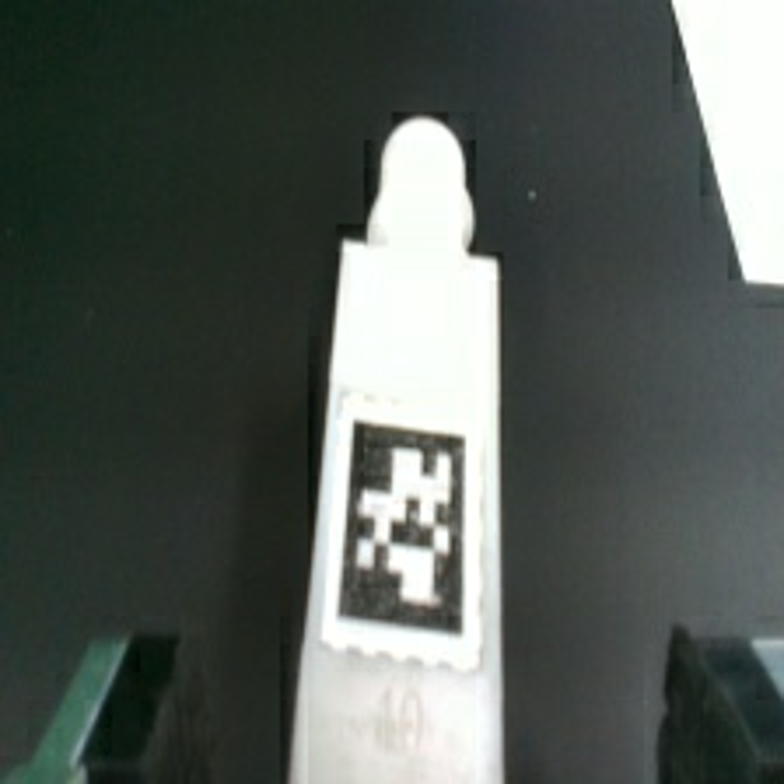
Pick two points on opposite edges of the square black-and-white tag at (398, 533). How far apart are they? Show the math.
Physical size ≈ 2.4 cm
Edges: (330, 533), (477, 533)
Size in pixels = 477 - 330 = 147 px
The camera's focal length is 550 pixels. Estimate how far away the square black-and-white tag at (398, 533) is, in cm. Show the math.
Depth = focal length × physical size / size in pixels = 550 × 2.4 / 147 = 9.0 cm
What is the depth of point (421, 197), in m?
0.120
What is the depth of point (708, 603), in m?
0.118
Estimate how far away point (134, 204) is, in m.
0.150
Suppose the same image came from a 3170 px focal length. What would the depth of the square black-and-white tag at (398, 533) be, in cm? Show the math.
Depth = focal length × physical size / size in pixels = 3170 × 2.4 / 147 = 51.8 cm
